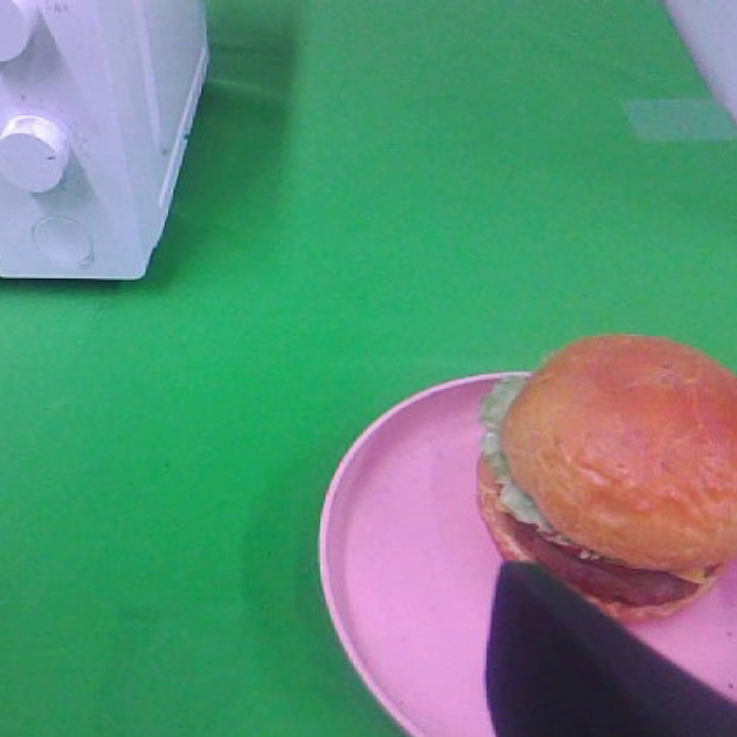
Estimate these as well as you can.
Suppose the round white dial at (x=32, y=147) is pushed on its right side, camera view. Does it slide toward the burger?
no
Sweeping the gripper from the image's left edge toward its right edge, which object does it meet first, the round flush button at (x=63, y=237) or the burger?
the round flush button
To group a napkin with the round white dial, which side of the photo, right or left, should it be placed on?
left
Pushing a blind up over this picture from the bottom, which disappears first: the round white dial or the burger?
the burger
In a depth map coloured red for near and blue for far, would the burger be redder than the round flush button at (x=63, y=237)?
yes
